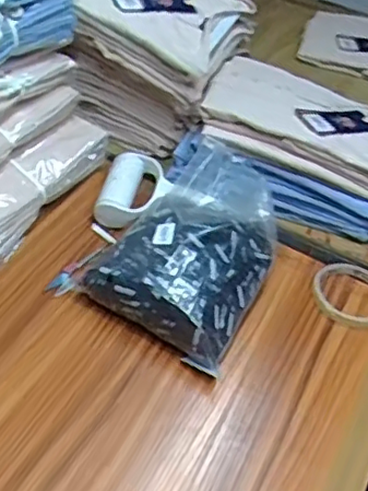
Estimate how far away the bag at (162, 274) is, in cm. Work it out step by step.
Opposite edges: (228, 150), (135, 323)
Real size: about 22.6 cm
Size in the image = sqrt((228 - 135)^2 + (323 - 150)^2) = 196 px
Focal length: about 640 px
Depth = focal length * real size / size in the image = 640 * 22.6 / 196 = 73.8 cm
